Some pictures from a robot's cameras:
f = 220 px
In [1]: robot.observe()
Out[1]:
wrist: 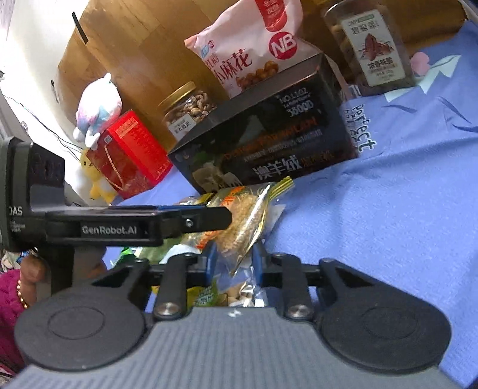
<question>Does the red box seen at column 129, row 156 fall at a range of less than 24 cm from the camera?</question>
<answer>no</answer>
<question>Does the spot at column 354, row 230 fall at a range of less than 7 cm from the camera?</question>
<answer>no</answer>
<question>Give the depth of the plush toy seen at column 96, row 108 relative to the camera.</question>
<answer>about 43.0 cm</answer>
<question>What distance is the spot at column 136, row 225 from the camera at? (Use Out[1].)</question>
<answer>about 11.4 cm</answer>
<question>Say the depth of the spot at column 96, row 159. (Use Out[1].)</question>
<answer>about 54.6 cm</answer>
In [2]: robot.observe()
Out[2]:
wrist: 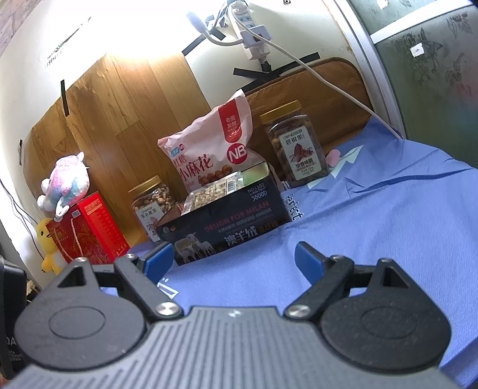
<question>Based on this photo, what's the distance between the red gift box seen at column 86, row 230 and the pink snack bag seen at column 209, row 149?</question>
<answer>about 38.4 cm</answer>
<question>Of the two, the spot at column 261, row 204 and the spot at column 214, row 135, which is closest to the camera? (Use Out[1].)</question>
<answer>the spot at column 261, row 204</answer>
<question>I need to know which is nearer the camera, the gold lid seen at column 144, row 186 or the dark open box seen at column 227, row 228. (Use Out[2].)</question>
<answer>the dark open box</answer>
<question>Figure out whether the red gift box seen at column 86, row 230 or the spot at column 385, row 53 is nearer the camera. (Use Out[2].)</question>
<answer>the spot at column 385, row 53</answer>
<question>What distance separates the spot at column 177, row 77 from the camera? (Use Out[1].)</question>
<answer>about 44.6 cm</answer>
